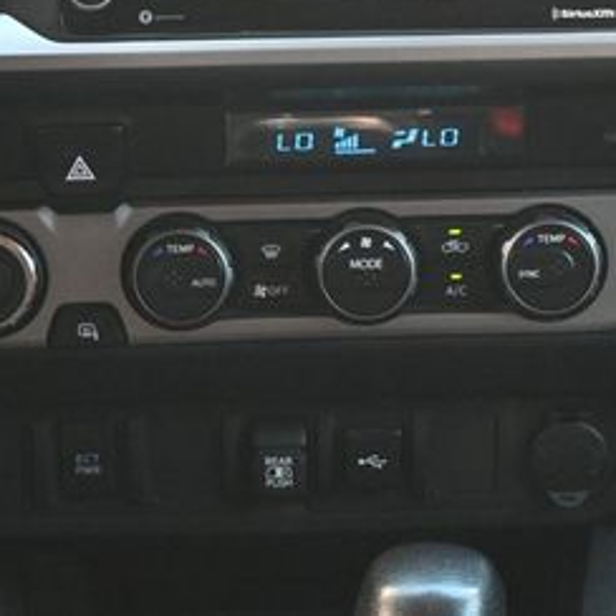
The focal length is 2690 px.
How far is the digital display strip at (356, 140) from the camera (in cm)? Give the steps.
Endpoints: (226, 140), (524, 132)
Physical size ≈ 10.9 cm
Size in pixels = √((524 − 226)² + (140 − 132)²) = 298 px
Distance = focal length × physical size ÷ size in pixels = 2690 × 10.9 ÷ 298 = 98.4 cm
